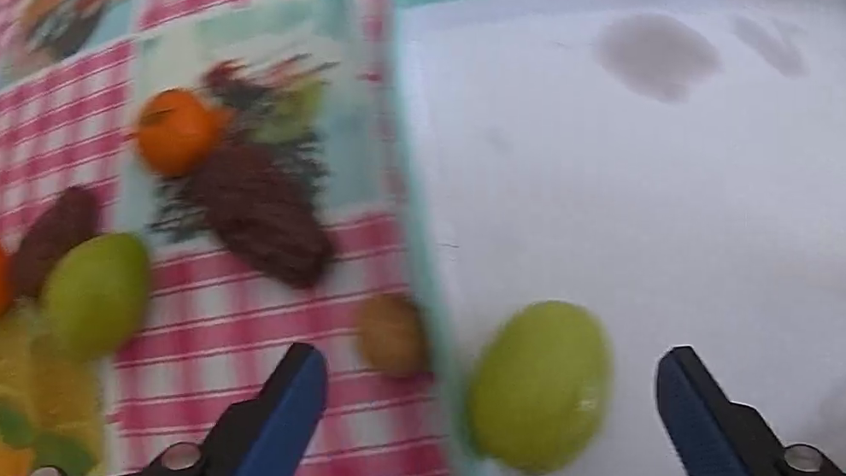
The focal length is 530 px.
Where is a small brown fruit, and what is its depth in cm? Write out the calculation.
Location: (390, 329)
Edges: (392, 294), (392, 376)
Span in the image = 376 − 294 = 82 px
Real span ≈ 2.5 cm
Distance from the camera = focal length × real span / span in the image = 530 × 2.5 / 82 = 16.2 cm
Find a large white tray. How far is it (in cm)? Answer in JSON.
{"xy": [684, 148], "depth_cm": 19.9}
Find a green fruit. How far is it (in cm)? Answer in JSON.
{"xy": [542, 379], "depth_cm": 13.2}
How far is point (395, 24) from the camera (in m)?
0.18
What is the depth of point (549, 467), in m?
0.13
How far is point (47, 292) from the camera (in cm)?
13.4
